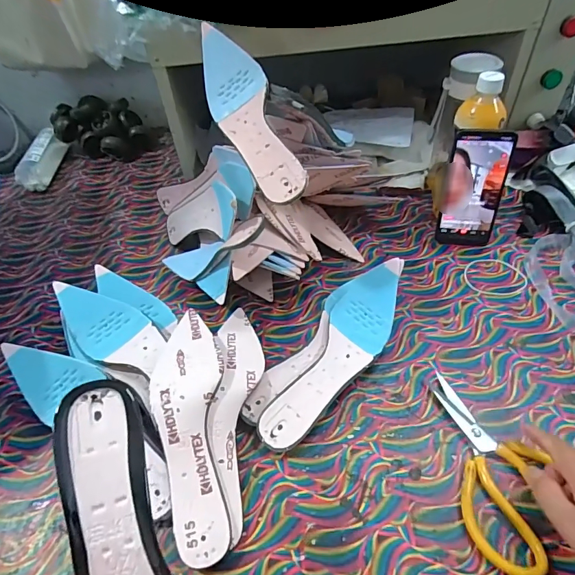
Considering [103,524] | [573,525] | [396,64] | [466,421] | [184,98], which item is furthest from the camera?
[396,64]

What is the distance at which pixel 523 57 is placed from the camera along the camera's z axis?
26.16 inches

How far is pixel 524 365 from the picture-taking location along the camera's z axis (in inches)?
19.06

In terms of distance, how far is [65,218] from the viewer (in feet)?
2.459

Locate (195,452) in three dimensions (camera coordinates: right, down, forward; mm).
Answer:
(-89, 160, 398)

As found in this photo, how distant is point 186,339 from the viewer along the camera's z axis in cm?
46.8

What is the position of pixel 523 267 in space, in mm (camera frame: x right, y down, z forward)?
(337, -28, 587)

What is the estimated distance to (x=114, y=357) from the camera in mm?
487

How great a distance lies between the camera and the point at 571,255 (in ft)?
1.958

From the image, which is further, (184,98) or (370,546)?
(184,98)

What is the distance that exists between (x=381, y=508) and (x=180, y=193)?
1.668ft

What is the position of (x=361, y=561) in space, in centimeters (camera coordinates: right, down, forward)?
(6.5, 24.3, 36.3)

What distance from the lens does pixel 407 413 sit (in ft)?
1.491

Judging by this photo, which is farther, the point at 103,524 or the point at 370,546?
the point at 370,546

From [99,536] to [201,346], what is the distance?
23.1cm

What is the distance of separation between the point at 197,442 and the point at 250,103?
1.283ft

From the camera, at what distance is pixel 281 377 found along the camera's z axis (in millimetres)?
464

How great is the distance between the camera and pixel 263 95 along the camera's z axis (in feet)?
1.612

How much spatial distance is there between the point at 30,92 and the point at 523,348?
1.051m

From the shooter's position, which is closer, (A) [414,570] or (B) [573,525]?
(B) [573,525]

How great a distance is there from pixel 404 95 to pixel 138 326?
752 millimetres

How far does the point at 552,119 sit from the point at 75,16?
0.872 meters

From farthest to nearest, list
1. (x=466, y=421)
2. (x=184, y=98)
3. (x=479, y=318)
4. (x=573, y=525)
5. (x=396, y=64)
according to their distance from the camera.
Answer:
(x=396, y=64) > (x=184, y=98) > (x=479, y=318) > (x=466, y=421) > (x=573, y=525)
